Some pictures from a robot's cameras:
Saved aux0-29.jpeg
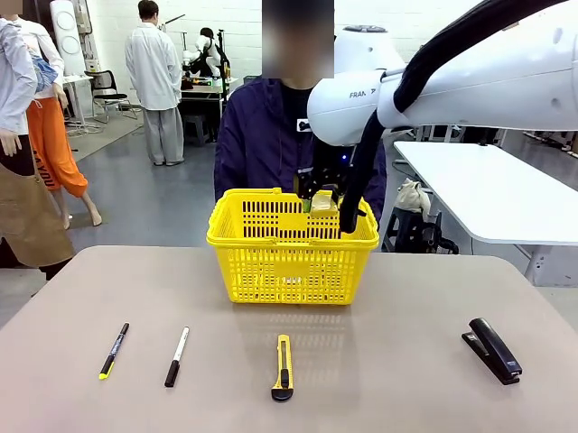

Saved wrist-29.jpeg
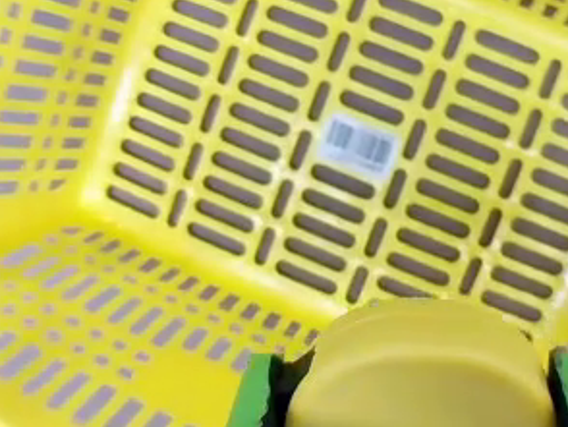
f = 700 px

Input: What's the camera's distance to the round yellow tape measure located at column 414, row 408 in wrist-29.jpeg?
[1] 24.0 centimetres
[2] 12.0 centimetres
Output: [2] 12.0 centimetres
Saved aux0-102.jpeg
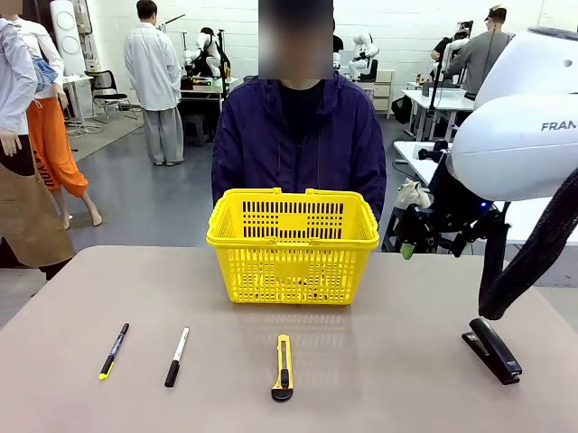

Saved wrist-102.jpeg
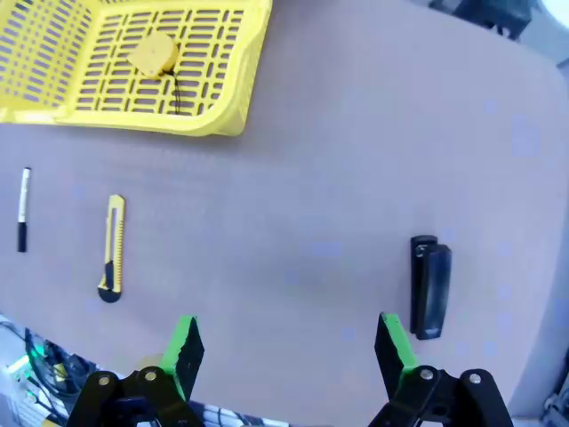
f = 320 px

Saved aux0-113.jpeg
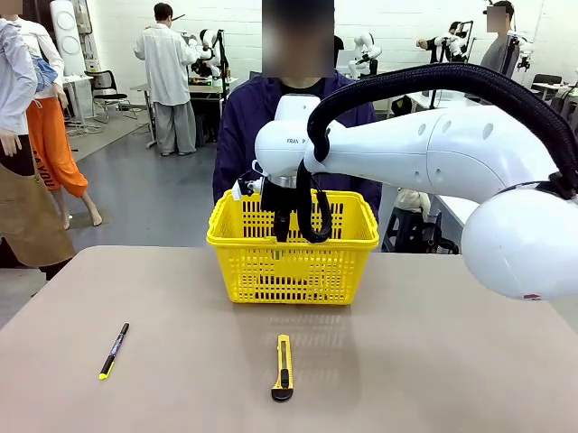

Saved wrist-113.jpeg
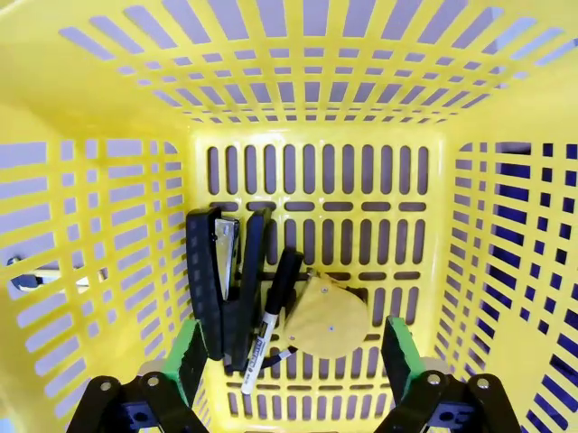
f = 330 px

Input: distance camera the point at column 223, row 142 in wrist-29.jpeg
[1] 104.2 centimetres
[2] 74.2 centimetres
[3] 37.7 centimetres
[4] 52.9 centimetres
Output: [3] 37.7 centimetres
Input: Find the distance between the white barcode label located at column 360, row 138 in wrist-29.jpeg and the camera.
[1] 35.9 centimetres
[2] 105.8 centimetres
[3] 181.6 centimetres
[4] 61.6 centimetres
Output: [1] 35.9 centimetres
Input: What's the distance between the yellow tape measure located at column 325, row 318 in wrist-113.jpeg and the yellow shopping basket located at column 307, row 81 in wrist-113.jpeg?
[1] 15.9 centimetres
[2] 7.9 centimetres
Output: [1] 15.9 centimetres
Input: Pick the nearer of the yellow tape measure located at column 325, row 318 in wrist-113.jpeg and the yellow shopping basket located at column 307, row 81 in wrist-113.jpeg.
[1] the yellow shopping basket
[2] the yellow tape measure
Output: [1] the yellow shopping basket
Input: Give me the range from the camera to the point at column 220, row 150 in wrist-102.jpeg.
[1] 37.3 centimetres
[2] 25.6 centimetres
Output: [1] 37.3 centimetres
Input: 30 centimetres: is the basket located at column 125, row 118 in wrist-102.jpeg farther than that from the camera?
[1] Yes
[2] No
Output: [2] No
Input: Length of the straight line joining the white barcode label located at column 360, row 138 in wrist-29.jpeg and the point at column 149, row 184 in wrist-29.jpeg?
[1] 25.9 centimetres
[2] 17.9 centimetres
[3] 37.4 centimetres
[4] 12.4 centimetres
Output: [4] 12.4 centimetres
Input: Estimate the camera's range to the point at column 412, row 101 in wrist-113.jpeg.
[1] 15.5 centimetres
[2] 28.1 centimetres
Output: [1] 15.5 centimetres
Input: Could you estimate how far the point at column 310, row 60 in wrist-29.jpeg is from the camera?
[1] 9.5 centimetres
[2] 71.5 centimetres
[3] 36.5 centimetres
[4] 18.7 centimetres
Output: [3] 36.5 centimetres
